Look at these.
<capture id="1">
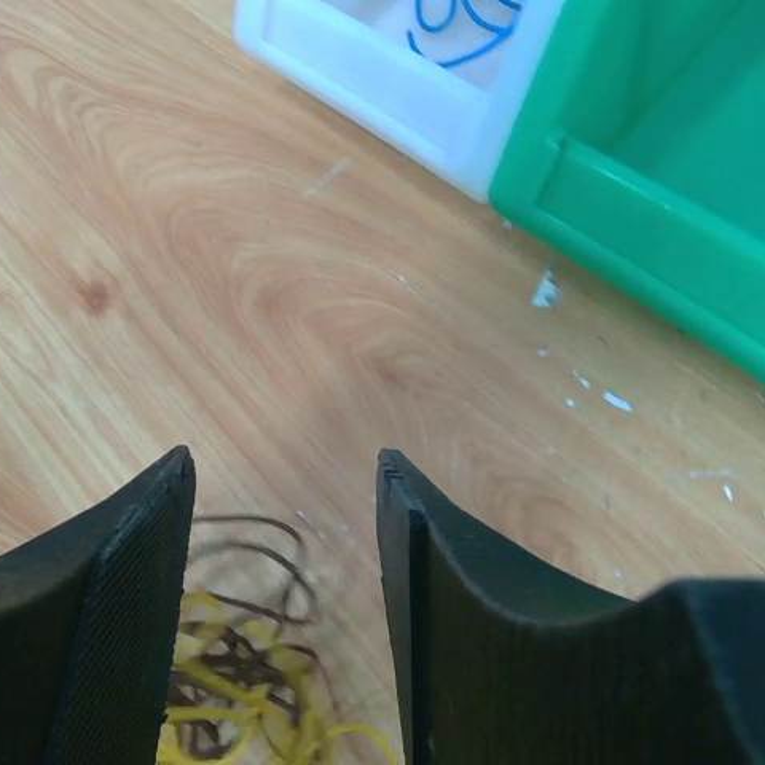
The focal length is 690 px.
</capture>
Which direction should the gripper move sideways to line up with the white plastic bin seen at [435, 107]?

Right.

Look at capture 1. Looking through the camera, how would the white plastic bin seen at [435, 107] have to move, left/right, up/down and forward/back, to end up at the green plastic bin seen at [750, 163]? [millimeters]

Right 99 mm, down 15 mm, forward 4 mm.

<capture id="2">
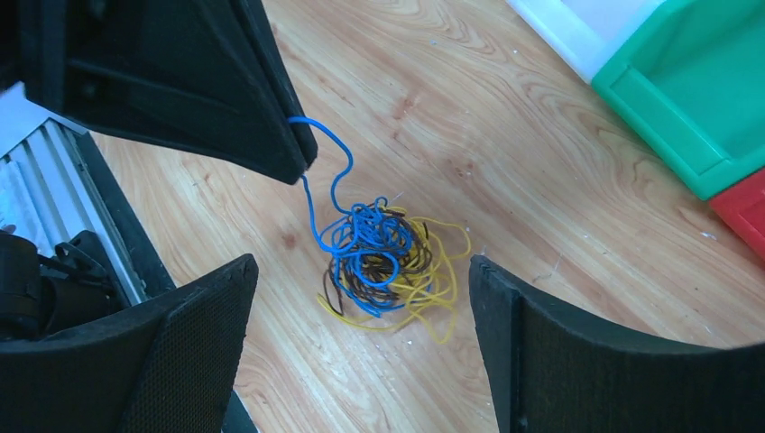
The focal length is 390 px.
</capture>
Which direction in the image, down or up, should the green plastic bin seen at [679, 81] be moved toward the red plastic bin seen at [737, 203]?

Down.

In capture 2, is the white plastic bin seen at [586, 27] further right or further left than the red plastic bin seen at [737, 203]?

Left.

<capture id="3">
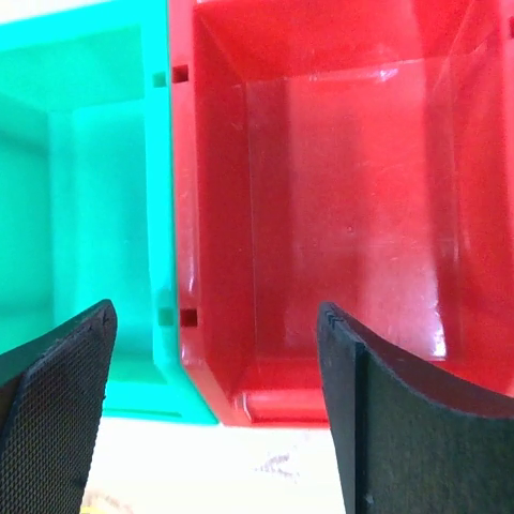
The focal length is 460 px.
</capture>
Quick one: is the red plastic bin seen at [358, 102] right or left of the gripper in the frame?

Right.

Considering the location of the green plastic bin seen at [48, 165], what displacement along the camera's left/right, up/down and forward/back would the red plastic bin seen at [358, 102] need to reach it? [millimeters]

Left 170 mm, down 23 mm, forward 44 mm.

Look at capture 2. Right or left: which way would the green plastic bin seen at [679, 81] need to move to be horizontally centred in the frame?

Left.

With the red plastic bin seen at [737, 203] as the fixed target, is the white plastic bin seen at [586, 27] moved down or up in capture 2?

Down.

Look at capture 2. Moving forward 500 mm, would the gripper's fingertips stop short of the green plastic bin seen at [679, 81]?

No.

